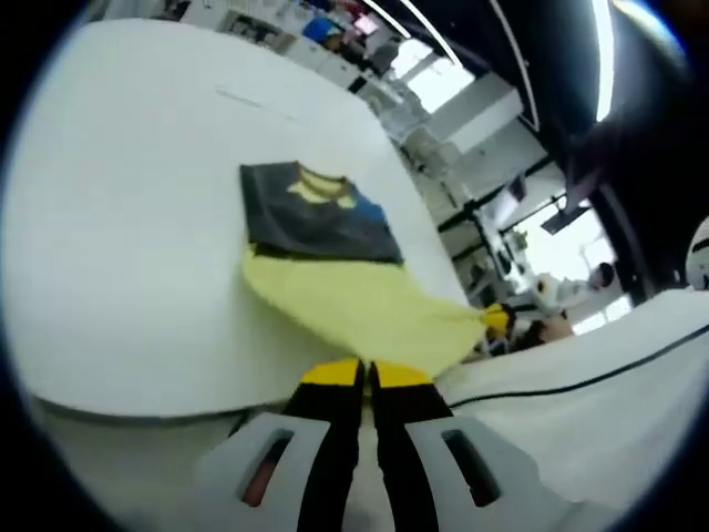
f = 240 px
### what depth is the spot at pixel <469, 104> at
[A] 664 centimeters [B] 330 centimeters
B

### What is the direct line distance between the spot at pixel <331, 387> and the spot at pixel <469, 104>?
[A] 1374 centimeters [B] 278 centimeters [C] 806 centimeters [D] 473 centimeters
D

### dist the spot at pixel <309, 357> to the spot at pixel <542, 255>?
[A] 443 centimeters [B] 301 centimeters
A

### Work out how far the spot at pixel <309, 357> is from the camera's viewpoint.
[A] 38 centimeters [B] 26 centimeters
B

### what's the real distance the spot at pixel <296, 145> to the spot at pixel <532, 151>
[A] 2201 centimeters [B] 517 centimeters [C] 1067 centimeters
B

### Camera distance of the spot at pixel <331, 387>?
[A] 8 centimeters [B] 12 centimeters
A

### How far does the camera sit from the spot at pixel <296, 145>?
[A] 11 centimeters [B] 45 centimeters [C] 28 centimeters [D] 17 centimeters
B

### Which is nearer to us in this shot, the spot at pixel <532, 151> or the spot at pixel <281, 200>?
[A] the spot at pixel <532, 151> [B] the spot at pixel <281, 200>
B

